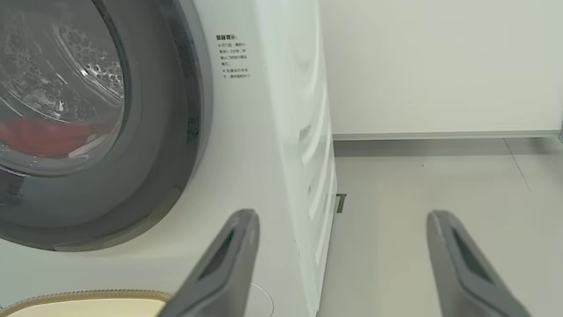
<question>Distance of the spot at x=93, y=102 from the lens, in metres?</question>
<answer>The depth is 0.575 meters.</answer>
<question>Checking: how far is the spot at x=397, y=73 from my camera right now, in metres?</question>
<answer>The depth is 1.012 meters.</answer>
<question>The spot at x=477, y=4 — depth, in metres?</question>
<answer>Depth: 0.920 meters.</answer>
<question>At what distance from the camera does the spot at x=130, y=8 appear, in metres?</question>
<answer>0.444 meters, roughly.</answer>
